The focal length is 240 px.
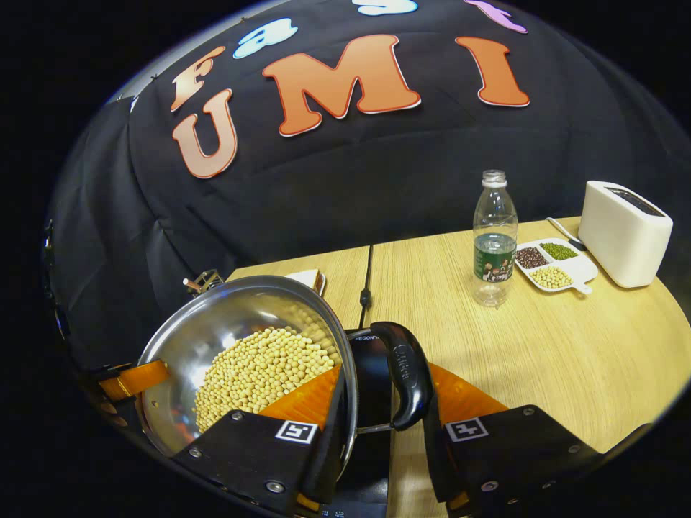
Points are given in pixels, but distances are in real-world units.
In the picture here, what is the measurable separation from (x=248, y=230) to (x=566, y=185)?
1.005 meters

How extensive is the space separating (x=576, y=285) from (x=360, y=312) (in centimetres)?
39.1

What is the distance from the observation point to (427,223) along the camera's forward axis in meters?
0.611

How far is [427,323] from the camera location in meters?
0.329

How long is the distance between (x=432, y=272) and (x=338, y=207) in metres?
0.322

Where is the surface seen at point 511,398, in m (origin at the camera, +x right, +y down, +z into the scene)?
(0.185, 0.187, 0.166)

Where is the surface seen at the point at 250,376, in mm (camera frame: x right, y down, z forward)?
(-100, 130, 188)

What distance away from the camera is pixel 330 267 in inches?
22.15

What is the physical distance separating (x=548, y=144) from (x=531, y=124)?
0.288ft

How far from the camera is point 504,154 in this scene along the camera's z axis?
441 mm

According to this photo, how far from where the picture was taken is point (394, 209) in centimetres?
60.2

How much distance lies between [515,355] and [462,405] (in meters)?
0.231

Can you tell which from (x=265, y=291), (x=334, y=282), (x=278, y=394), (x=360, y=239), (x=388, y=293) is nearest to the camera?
(x=278, y=394)

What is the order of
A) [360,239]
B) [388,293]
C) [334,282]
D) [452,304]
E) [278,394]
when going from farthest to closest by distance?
[360,239] → [334,282] → [388,293] → [452,304] → [278,394]

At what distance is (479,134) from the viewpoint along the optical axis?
43.3cm

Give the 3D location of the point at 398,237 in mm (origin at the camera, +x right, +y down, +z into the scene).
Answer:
(152, -70, 652)

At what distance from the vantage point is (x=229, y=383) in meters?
0.185

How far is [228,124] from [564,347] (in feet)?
2.885

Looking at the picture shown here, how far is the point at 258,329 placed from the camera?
9.66 inches

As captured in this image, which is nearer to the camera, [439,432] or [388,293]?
[439,432]

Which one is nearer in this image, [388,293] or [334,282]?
[388,293]

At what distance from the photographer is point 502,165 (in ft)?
1.517

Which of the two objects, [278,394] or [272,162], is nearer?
[278,394]
